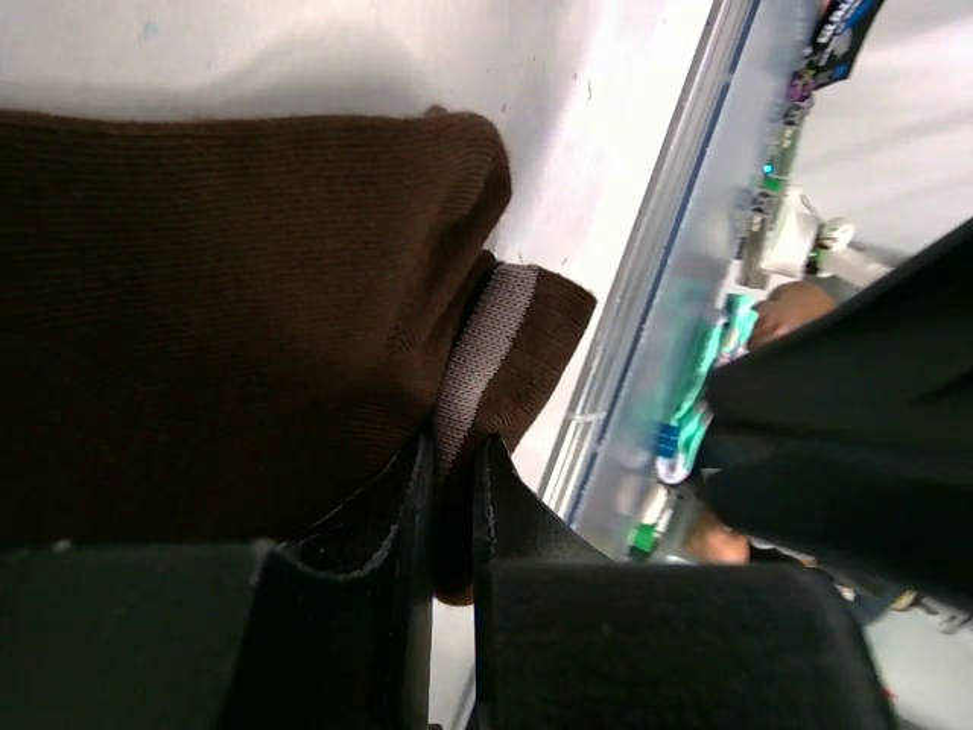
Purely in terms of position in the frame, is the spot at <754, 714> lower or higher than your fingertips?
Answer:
lower
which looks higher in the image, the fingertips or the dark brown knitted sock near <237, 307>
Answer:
the dark brown knitted sock near <237, 307>
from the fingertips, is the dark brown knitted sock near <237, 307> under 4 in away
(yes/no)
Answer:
yes
